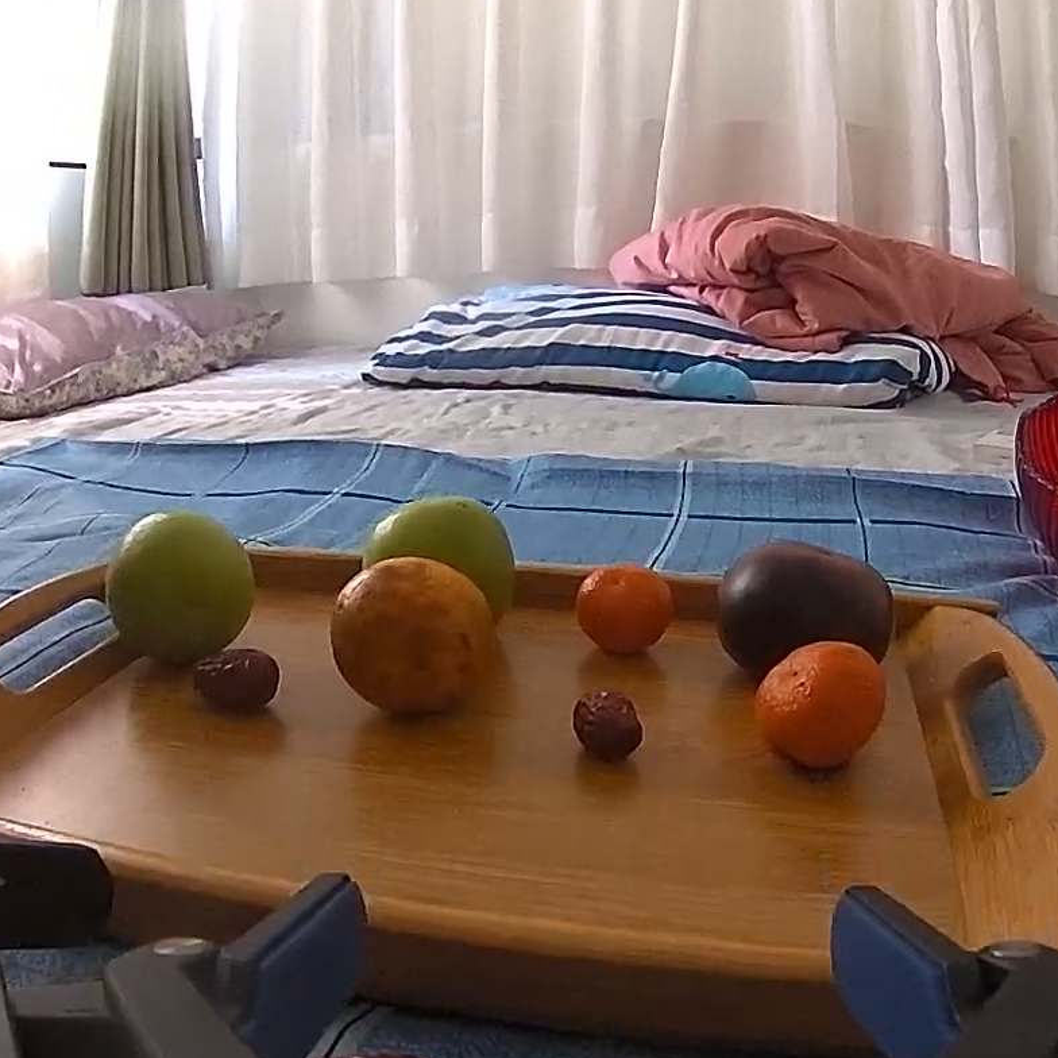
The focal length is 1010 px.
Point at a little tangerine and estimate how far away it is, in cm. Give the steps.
Pixel: (819, 707)
Opposite edges: (775, 749), (870, 655)
Apparent size = √((870 − 775)² + (749 − 655)²) = 134 px
Actual size ≈ 4.0 cm
Depth = focal length × actual size / apparent size = 1010 × 4.0 / 134 = 30.1 cm
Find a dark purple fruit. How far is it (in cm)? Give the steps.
Pixel: (783, 598)
Opposite edges: (718, 618), (891, 591)
Apparent size = √((891 − 718)² + (618 − 591)²) = 175 px
Actual size ≈ 6.4 cm
Depth = focal length × actual size / apparent size = 1010 × 6.4 / 175 = 36.9 cm
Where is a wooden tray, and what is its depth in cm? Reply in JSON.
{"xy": [655, 896], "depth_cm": 24.6}
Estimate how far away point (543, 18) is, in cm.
154.4
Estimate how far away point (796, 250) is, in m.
1.11
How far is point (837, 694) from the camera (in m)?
0.29
